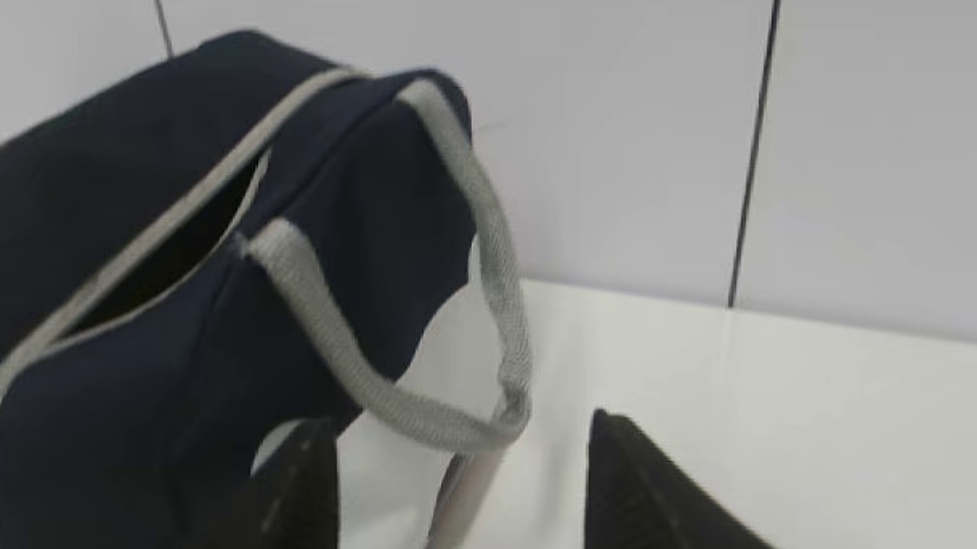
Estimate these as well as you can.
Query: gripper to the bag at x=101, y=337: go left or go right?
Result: Left
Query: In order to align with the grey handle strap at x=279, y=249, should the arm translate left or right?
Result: Left
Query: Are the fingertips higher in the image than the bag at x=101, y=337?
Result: No
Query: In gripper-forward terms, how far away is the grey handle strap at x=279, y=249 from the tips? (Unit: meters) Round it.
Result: 0.11 m
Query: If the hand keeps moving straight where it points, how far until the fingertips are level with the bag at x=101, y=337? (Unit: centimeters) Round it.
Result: 10 cm
